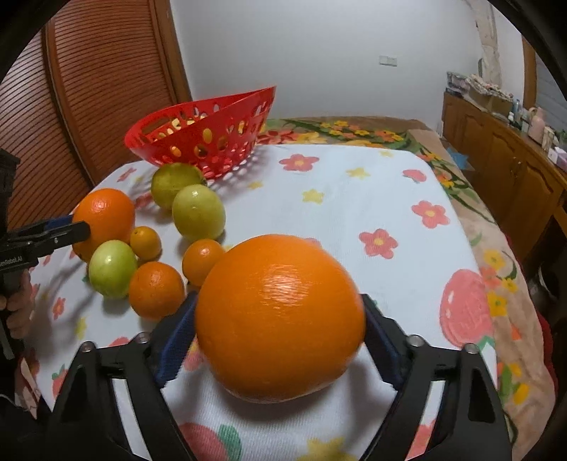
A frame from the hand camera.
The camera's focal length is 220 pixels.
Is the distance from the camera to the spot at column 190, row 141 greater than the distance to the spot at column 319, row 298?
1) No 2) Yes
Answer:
2) Yes
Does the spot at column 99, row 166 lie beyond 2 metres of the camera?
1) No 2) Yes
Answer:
1) No
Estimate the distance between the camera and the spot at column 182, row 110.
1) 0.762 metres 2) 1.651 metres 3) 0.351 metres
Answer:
3) 0.351 metres
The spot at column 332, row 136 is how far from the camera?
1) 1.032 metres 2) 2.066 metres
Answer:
1) 1.032 metres
